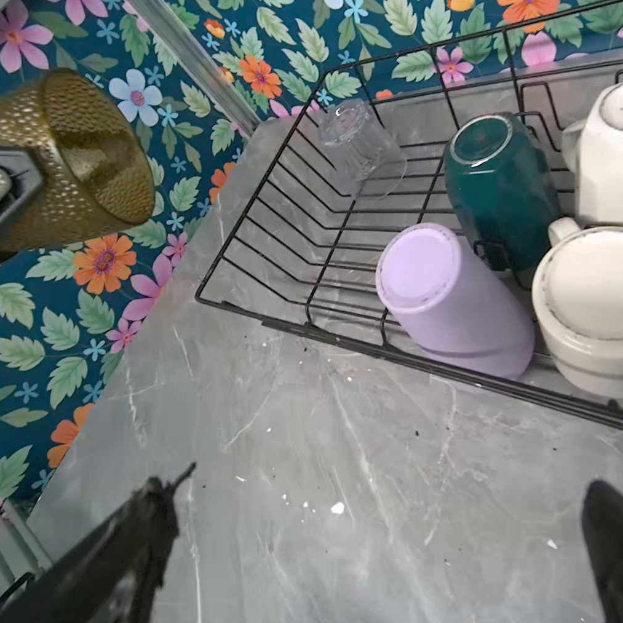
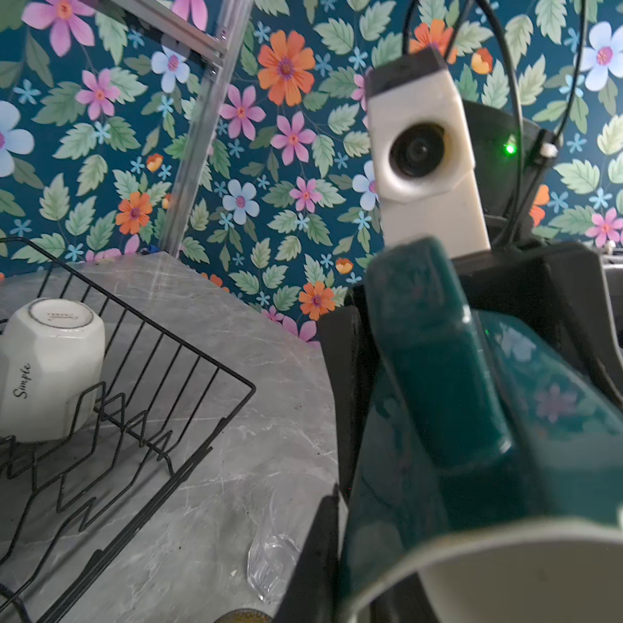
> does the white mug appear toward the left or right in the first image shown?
Right.
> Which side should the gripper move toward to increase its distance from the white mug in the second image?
Right.
